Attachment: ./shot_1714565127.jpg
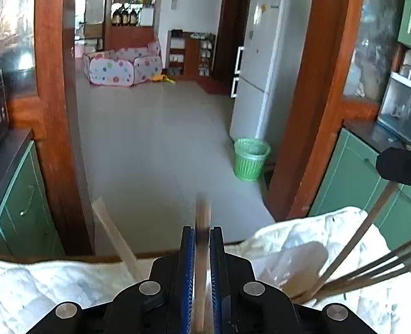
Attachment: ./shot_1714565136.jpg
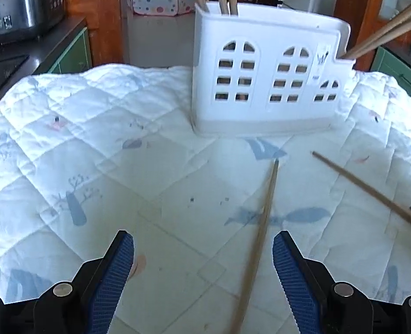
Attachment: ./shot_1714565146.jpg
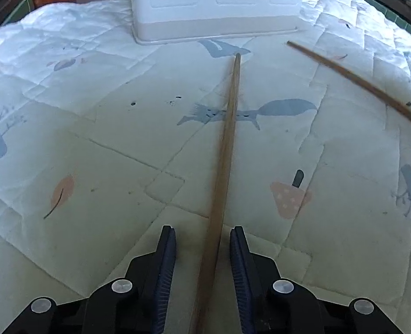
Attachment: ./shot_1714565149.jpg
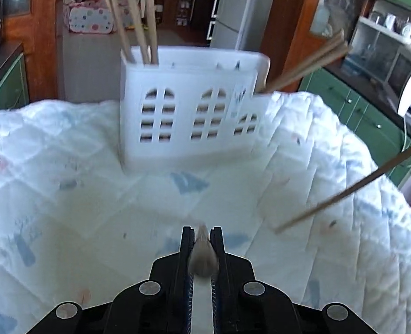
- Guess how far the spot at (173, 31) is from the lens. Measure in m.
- ~3.81 m
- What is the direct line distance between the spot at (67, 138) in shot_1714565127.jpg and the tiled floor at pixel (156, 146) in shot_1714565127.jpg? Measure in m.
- ~1.44 m
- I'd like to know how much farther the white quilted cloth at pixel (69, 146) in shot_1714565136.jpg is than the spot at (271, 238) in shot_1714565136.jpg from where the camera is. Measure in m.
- ~0.06 m
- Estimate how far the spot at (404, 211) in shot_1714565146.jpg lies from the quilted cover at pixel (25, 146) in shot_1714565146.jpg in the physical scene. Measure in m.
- ~0.26 m
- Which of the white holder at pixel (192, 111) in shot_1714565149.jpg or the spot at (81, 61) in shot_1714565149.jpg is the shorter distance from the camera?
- the white holder at pixel (192, 111) in shot_1714565149.jpg
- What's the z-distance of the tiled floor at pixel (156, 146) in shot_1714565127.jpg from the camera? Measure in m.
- ~2.30 m
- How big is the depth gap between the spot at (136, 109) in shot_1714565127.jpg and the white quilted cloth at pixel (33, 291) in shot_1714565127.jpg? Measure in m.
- ~2.64 m
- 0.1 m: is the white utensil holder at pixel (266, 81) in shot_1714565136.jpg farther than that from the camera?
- yes
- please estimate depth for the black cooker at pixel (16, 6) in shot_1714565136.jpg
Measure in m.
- ~0.53 m
